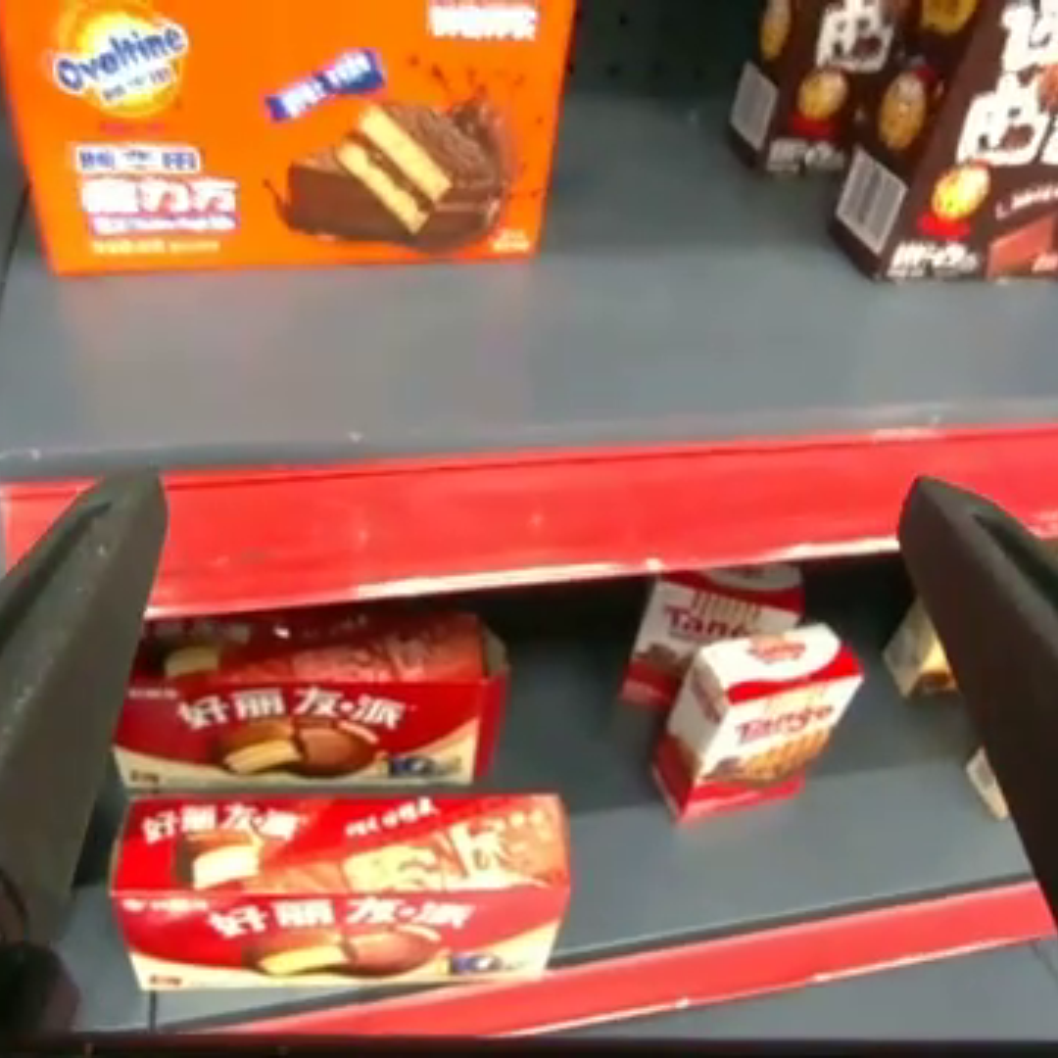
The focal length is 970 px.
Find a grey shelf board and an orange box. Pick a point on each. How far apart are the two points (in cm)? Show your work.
Grey shelf board: pixel (689, 324), depth ≈ 32.1 cm
Orange box: pixel (271, 130), depth ≈ 28.9 cm
Offset in the image plane ≈ 14.2 cm
Depth offset = 32.1 − 28.9 = 3.2 cm
Straight-line distance = √(offset in the image plane² + depth offset²) = √(14.2² + 3.2²) = 14.6 cm
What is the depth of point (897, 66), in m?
0.337
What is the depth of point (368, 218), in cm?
31.5
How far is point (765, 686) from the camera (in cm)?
53.2
